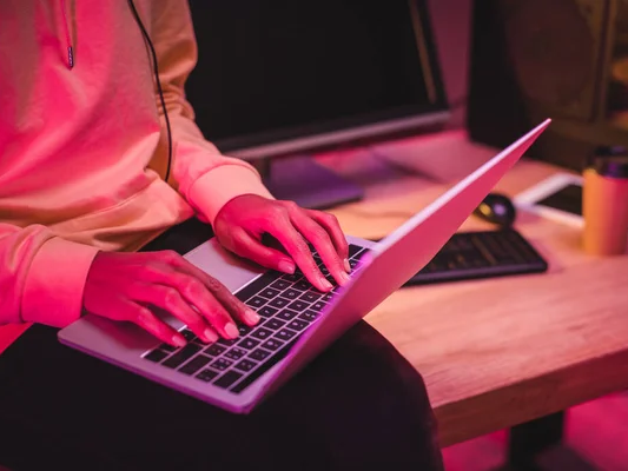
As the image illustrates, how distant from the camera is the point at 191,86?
1097mm

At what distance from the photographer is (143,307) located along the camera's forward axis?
63 cm

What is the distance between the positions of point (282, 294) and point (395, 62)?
26.4 inches

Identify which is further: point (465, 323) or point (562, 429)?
point (562, 429)

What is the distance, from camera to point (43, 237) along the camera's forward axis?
0.67 m

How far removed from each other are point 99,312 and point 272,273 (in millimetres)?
187

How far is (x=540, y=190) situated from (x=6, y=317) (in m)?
0.85

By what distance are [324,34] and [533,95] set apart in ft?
1.39

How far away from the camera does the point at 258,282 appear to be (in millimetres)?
746

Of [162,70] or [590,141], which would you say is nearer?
[162,70]

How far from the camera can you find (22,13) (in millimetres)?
735

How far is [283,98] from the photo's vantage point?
3.82 ft

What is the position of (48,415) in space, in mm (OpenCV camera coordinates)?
(-213, 144, 580)

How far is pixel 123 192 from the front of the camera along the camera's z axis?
0.82 m

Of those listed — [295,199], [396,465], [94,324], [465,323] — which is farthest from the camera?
[295,199]

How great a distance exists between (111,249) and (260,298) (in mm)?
196

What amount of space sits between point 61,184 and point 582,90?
0.88 meters

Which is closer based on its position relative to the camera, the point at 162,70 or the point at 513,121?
the point at 162,70

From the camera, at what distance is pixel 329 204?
45.6 inches

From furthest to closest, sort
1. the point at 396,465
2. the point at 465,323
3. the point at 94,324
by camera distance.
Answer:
the point at 465,323, the point at 94,324, the point at 396,465

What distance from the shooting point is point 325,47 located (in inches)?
46.5

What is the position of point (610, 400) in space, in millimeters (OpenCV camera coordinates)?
(597, 333, 1473)

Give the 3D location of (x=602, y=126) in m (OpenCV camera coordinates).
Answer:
(0.49, -0.18, 1.23)
